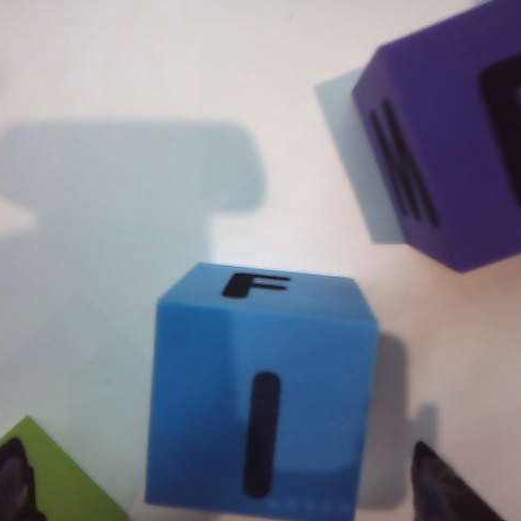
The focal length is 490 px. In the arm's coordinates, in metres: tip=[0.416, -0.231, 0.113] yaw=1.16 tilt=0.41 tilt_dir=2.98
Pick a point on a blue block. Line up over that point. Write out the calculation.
Blue block: pixel (266, 357)
Spot straight below the gripper: (232, 419)
Gap right in the image ≈ 0.008 m
Gap up in the image ≈ 0.015 m
Image right, in the arm's axes = (cos(yaw), sin(yaw)) = (cos(1.16), sin(1.16)) = (0.399, 0.917)
Image up, in the arm's axes = (-sin(yaw), cos(yaw)) = (-0.917, 0.399)
Move = gap right × image right + gap up × image up = 0.008 × (0.399, 0.917) + 0.015 × (-0.917, 0.399) = (-0.011, 0.013) m
New position = tip + move = (0.416, -0.231) + (-0.011, 0.013) = (0.405, -0.218) m
Length of the move = √((-0.011)² + 0.013²) = 0.017 m
Lined up before moving (within 0.02 m)? 0.017 < 0.02, so yes
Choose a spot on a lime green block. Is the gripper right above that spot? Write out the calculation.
Lime green block: pixel (67, 496)
Spot straight below the gripper: (232, 419)
Gap right in the image ≈ -0.060 m
Gap up in the image ≈ -0.046 m
Image right, in the arm's axes = (cos(yaw), sin(yaw)) = (cos(1.16), sin(1.16)) = (0.399, 0.917)
Image up, in the arm's axes = (-sin(yaw), cos(yaw)) = (-0.917, 0.399)
Move = gap right × image right + gap up × image up = -0.060 × (0.399, 0.917) + (-0.046) × (-0.917, 0.399) = (0.018, -0.073) m
New position = tip + move = (0.416, -0.231) + (0.018, -0.073) = (0.434, -0.304) m
Length of the move = √(0.018² + (-0.073)²) = 0.075 m
Lined up (within 0.02 m)? 0.075 ≥ 0.02, so no
